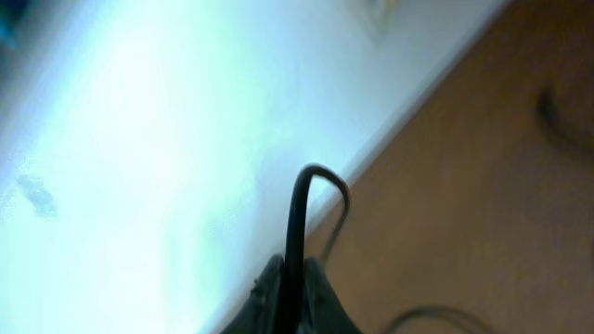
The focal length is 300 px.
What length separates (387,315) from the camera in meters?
0.366

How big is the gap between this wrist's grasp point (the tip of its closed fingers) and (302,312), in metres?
0.032

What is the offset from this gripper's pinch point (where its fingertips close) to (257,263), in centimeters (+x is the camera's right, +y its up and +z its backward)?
(-6.0, -12.6, -39.8)

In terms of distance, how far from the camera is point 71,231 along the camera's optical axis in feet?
1.060

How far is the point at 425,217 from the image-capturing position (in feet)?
1.264

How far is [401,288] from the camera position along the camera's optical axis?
1.211ft

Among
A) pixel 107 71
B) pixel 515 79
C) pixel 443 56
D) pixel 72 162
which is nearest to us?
pixel 107 71

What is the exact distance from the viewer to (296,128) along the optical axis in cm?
38.7

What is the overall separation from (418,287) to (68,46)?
0.428 m

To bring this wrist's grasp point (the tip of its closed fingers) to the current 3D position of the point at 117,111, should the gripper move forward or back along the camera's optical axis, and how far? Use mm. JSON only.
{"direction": "forward", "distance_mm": 189}

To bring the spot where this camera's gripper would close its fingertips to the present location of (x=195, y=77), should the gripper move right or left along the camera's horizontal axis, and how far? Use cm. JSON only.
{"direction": "left", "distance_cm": 9.9}

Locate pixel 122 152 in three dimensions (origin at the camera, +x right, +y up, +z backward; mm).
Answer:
(-175, 13, -305)

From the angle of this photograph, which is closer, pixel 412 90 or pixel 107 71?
pixel 107 71

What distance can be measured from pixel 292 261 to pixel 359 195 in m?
0.388

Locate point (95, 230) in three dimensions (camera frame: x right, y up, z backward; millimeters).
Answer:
(-223, -73, -335)

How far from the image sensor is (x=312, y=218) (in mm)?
499

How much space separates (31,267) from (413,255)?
438 millimetres

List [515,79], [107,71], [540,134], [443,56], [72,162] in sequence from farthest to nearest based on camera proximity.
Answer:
[443,56] → [515,79] → [540,134] → [72,162] → [107,71]

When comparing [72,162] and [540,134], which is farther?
[540,134]

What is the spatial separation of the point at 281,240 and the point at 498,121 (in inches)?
13.71

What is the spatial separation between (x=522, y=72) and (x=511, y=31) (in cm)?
7.6

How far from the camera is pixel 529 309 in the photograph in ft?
0.940

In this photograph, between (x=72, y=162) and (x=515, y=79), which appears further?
(x=515, y=79)

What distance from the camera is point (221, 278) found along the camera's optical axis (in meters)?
0.472

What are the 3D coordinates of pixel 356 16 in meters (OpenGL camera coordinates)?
(0.071, 0.170, -0.341)

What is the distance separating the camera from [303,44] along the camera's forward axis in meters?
0.332

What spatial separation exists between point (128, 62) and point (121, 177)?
4.79 inches
